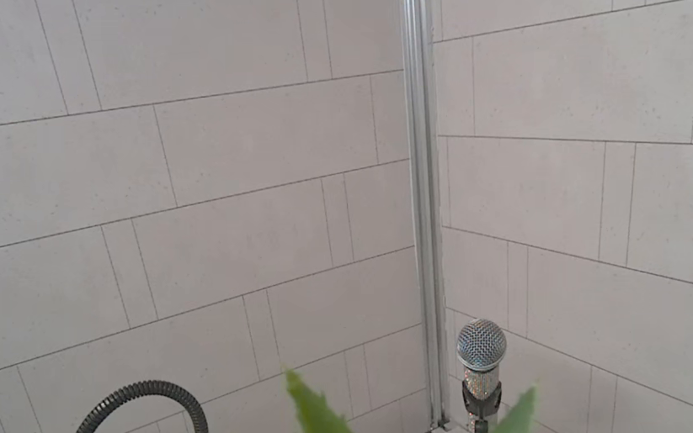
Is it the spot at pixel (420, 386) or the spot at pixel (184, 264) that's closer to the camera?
The spot at pixel (184, 264)

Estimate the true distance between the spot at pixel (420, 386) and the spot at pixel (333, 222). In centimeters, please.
34.6 centimetres

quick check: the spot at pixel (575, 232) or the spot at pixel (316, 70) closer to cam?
The spot at pixel (575, 232)

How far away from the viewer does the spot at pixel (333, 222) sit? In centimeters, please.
87.8 centimetres

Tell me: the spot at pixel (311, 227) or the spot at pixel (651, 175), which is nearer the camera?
The spot at pixel (651, 175)

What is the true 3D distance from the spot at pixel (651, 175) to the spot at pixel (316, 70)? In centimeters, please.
45.3 centimetres

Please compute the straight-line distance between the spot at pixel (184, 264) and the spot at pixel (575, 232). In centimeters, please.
50.9 centimetres

